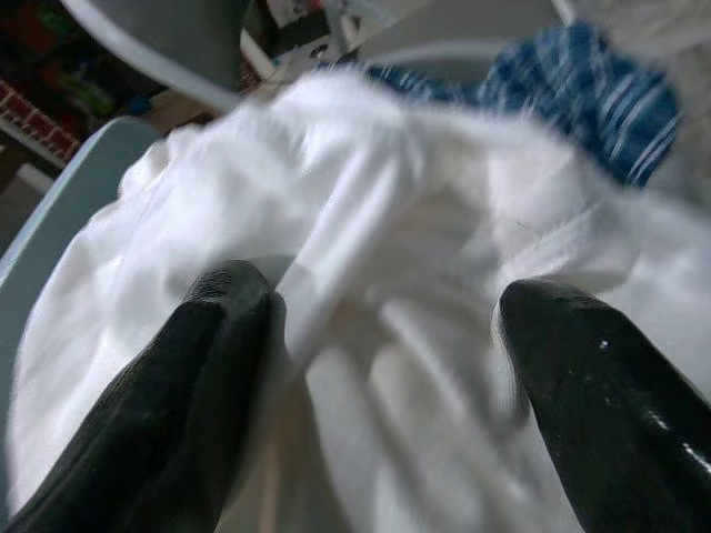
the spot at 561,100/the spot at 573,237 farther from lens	spot at 561,100
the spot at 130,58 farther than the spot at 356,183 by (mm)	301
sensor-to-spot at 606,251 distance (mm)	108
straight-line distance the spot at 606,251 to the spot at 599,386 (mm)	54
